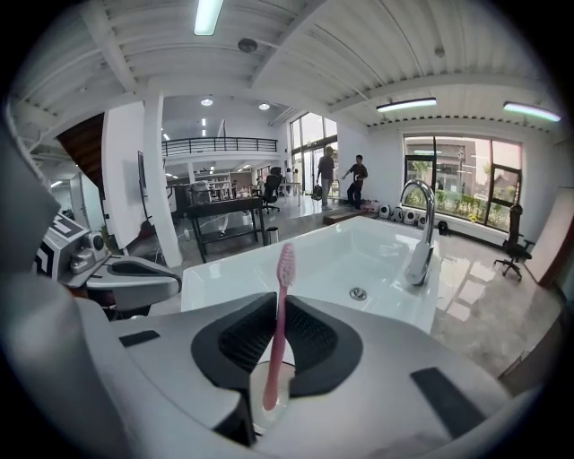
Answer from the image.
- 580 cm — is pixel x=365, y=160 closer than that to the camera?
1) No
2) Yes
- 2) Yes
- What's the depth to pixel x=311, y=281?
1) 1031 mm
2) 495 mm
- 2) 495 mm
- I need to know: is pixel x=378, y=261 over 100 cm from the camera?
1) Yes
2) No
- 2) No
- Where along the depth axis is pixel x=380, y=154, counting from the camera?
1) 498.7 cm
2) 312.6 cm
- 2) 312.6 cm
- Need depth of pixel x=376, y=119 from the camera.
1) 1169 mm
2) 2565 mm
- 2) 2565 mm
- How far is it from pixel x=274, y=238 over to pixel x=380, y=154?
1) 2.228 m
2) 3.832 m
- 2) 3.832 m
